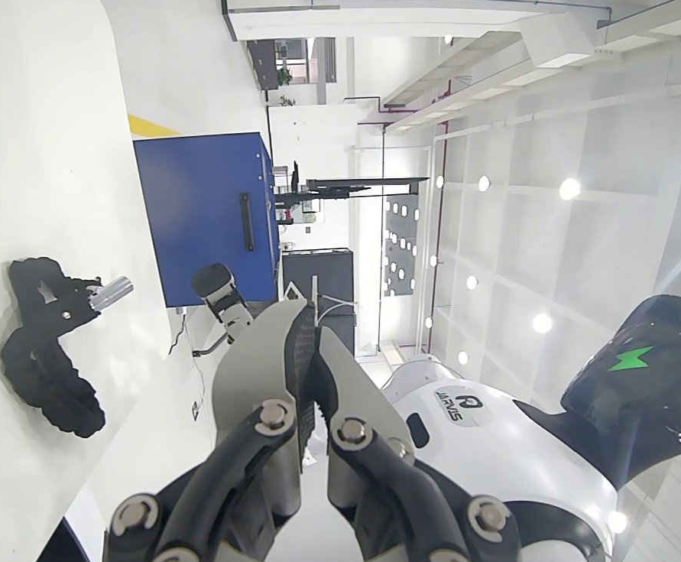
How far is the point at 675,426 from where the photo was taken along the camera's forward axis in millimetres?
436

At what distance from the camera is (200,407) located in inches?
112.19

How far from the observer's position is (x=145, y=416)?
1.822m

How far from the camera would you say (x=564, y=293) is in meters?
4.831

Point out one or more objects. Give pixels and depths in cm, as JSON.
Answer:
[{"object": "lock", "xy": [43, 361], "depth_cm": 31.8}]

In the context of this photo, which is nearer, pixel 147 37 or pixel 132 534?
pixel 132 534

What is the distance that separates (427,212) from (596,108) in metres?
3.021

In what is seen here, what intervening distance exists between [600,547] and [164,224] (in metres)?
0.994

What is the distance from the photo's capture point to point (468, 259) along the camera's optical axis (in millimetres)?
6550

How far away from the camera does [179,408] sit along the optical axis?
236.0 centimetres

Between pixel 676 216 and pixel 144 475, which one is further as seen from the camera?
pixel 676 216

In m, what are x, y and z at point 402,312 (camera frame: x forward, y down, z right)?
(7.123, 0.610, 1.189)

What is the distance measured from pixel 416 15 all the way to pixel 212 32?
2290 millimetres

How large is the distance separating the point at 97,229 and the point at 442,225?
23.488 ft

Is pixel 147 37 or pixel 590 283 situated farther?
pixel 590 283

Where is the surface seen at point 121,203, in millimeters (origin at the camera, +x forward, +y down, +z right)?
(580, -127, -350)

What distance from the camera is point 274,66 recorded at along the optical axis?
6328 millimetres

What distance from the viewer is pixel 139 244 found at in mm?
630
